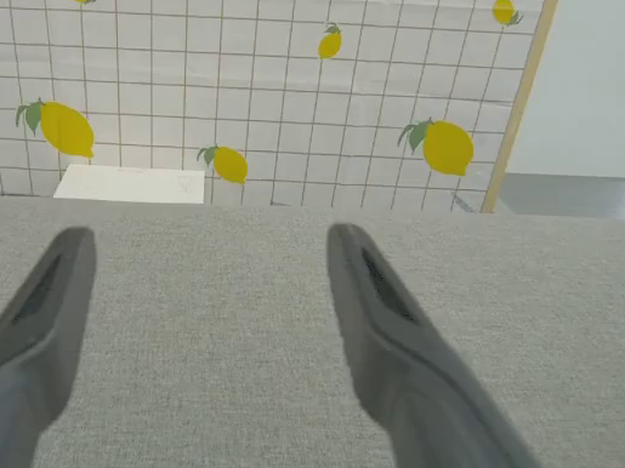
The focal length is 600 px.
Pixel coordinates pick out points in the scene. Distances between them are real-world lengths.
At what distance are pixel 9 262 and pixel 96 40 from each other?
56.2 centimetres

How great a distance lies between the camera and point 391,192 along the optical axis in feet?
3.286

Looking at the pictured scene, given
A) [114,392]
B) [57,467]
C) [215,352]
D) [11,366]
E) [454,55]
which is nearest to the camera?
[11,366]

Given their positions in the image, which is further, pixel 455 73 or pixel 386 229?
pixel 455 73

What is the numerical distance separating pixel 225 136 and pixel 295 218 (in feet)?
1.692

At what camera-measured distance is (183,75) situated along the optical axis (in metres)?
0.847

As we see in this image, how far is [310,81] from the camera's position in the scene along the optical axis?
2.897 ft

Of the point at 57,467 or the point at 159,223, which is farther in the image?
the point at 159,223

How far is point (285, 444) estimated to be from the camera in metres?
0.249

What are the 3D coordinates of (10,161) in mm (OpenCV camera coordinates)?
(-479, -115, 875)

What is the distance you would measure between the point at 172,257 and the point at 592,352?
0.227m

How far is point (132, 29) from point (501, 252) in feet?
2.010

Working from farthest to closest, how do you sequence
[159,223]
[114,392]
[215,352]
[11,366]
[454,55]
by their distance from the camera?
[454,55] > [159,223] > [215,352] > [114,392] > [11,366]

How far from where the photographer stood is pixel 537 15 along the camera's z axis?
885 millimetres

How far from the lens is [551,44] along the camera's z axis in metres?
1.095

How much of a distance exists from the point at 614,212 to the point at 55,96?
1099 mm

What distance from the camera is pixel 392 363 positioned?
0.093 metres

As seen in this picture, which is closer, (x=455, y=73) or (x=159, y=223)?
(x=159, y=223)

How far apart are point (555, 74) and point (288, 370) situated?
1010mm

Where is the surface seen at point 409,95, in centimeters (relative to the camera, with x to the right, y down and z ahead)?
(13.8, -20.7, 91.9)

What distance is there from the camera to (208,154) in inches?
36.24

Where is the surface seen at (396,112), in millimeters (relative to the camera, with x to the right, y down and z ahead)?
(121, -185, 931)

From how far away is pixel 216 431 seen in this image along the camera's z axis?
0.249 metres
